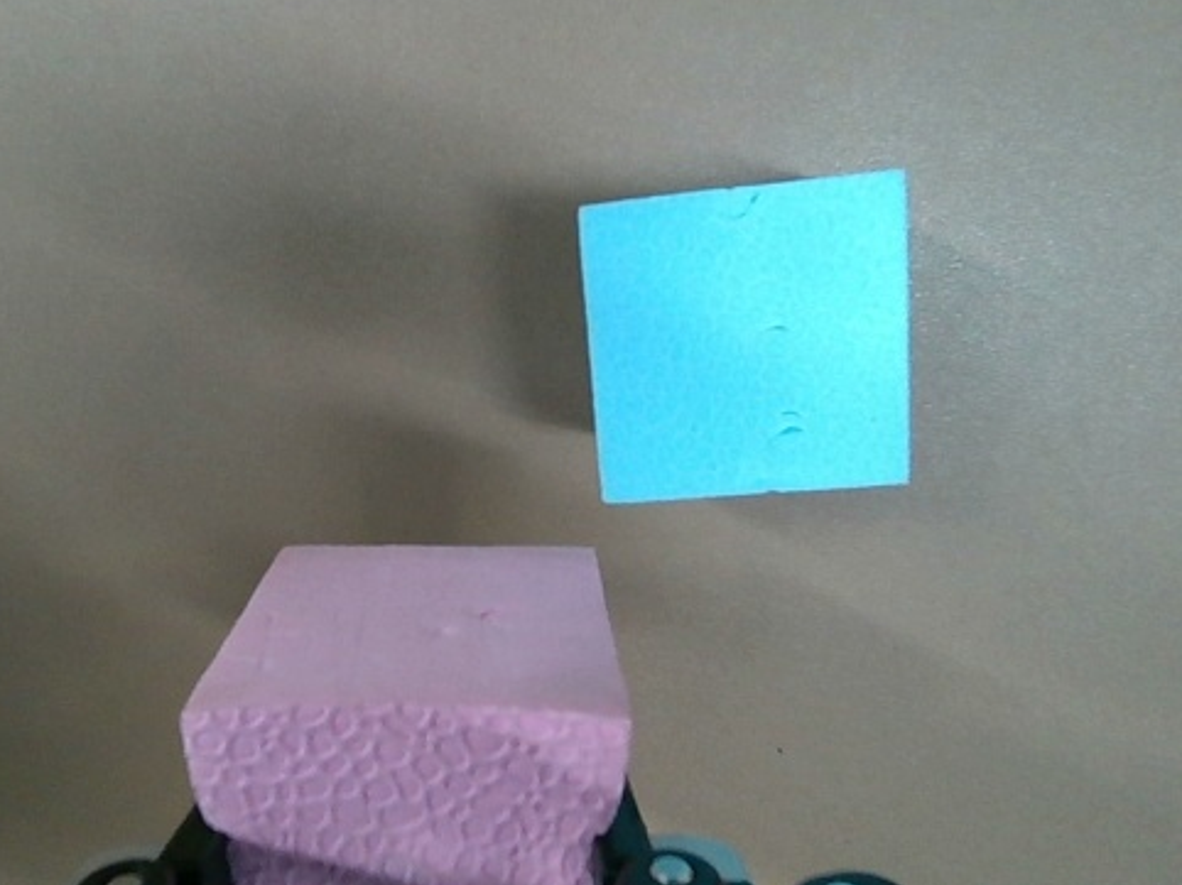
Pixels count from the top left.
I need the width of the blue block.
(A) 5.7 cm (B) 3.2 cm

(A)

